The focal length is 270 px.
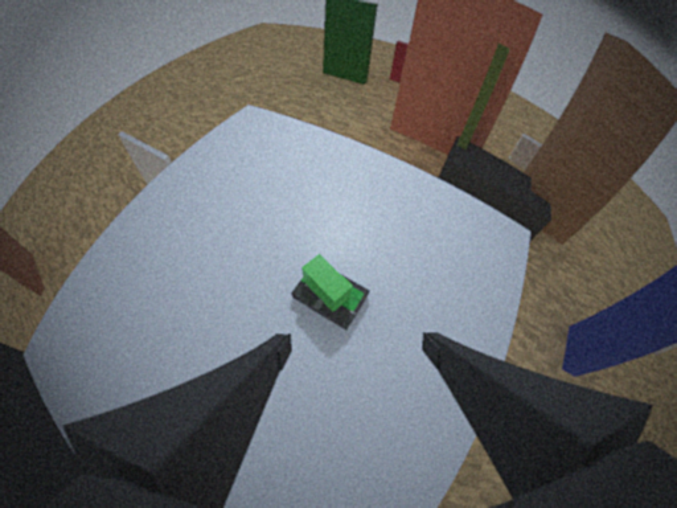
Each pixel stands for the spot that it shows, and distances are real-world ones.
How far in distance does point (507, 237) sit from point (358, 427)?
1.457 ft

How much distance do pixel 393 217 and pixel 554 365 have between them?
1.623 m

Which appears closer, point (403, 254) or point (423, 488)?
point (423, 488)

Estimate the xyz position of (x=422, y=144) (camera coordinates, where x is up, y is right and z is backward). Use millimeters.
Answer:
(903, 695, -2058)

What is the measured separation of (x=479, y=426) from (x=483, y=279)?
0.415 m

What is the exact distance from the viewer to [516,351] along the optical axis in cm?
126.3

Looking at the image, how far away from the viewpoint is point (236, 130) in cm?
59.2

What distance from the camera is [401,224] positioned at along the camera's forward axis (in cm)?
47.5

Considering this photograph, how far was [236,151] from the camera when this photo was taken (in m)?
0.551

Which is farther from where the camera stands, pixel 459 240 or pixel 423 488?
pixel 459 240

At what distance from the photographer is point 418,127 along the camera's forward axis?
1968 millimetres

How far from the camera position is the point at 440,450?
29.3 centimetres

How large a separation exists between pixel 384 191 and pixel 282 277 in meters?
0.255

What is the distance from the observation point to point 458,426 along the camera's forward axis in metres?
0.310

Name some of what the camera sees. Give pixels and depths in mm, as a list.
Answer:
- block (325,282): 342 mm
- box (336,315): 366 mm

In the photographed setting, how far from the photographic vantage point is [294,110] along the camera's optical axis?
7.241 feet

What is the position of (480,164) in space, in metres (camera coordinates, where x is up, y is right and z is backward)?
(0.606, 0.965, -1.608)
